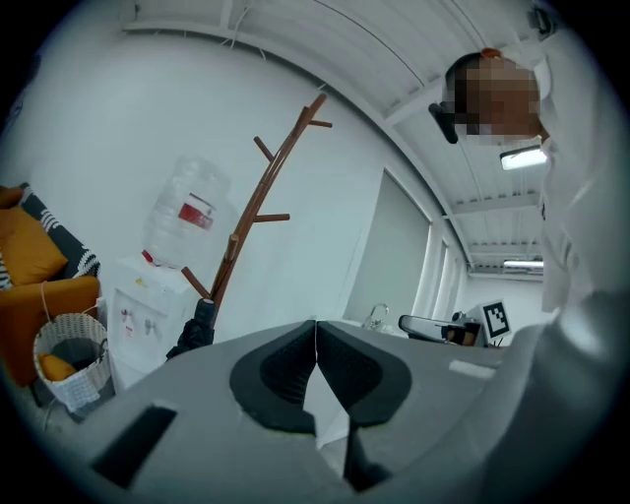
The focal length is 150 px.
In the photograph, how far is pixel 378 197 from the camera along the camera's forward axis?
140.9cm

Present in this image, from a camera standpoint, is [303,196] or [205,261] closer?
[205,261]

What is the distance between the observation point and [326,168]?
103.4 cm

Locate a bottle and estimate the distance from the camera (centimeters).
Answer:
(181,223), 43.7 centimeters

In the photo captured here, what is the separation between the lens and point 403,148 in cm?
135.4

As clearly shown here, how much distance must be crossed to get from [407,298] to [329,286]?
4.244ft

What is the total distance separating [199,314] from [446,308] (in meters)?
3.763

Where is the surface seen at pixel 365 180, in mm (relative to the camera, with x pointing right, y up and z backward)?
(446, 623, -1224)

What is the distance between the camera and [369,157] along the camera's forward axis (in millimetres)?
1272

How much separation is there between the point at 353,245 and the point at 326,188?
480 millimetres

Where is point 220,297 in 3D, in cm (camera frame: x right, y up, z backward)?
(-22.4, -11.3, -30.8)

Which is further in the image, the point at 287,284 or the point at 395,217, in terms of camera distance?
the point at 395,217

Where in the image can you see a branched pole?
(256,205)

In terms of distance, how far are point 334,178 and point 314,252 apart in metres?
0.587

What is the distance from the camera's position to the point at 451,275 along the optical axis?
2.485 m

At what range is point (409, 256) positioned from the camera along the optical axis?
1694mm

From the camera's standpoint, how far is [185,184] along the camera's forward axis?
0.422m

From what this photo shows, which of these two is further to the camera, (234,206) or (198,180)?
(234,206)

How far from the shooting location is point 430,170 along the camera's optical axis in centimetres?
161.7
